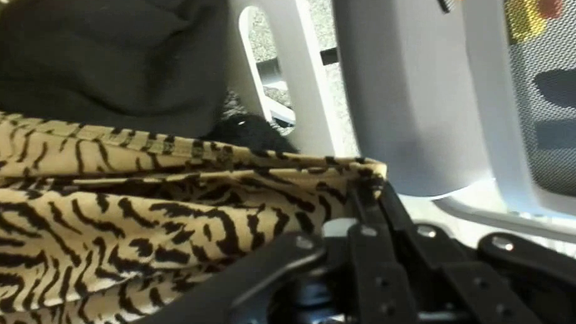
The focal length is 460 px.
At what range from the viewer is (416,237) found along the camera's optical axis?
0.126 metres

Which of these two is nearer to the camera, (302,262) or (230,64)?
(302,262)

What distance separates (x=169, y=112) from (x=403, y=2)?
0.369m

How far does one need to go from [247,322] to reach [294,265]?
0.060ft

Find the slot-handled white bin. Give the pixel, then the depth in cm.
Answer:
[296, 53], 32.8 cm

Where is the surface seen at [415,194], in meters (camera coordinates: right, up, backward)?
(0.163, -0.042, -0.591)

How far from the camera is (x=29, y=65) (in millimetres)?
252

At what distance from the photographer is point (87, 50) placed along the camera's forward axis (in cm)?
26.3

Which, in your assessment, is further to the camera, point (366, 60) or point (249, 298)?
point (366, 60)

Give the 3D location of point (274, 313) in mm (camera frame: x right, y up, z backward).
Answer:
(-3, -39, -122)

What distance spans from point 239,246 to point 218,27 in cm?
20.9

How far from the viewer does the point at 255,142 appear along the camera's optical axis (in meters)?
0.352

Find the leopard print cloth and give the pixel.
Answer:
[73,240]

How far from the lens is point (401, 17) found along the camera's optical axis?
54.7cm

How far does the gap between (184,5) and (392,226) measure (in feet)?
0.786

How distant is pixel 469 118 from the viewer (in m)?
0.661

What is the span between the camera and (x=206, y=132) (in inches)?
12.78

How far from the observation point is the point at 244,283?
10.4cm

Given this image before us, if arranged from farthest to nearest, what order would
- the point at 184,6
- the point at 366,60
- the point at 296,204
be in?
the point at 366,60 → the point at 184,6 → the point at 296,204
